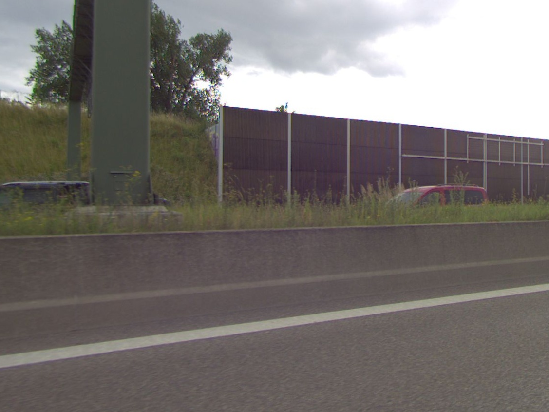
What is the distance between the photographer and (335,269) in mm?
6364

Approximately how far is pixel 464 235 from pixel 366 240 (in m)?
1.89

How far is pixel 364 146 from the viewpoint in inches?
1456

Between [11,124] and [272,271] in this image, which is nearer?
[272,271]

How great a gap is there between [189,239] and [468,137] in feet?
134

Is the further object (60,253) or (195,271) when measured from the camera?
(195,271)

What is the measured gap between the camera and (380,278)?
659cm

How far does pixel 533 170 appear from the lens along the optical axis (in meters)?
45.2

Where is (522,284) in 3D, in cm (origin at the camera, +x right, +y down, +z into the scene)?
(372, 113, 686)

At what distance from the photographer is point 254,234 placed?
5.96 metres

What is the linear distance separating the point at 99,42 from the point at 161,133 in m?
35.0

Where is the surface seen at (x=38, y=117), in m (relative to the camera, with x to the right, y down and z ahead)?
(-17.37, -6.38, 37.90)

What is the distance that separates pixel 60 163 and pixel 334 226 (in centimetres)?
3185

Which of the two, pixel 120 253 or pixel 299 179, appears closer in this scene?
pixel 120 253

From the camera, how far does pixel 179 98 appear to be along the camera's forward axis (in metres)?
76.8

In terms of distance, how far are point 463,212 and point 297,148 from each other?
1063 inches

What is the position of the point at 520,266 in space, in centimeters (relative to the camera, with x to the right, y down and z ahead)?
(415, 99, 773)

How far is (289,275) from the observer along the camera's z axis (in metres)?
6.11

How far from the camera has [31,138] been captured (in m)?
35.9

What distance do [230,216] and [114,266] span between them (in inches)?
95.2

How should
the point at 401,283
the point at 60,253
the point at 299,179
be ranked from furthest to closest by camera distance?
1. the point at 299,179
2. the point at 401,283
3. the point at 60,253

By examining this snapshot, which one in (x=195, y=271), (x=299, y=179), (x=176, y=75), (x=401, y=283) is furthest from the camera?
(x=176, y=75)

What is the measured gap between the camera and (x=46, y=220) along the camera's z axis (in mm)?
5733
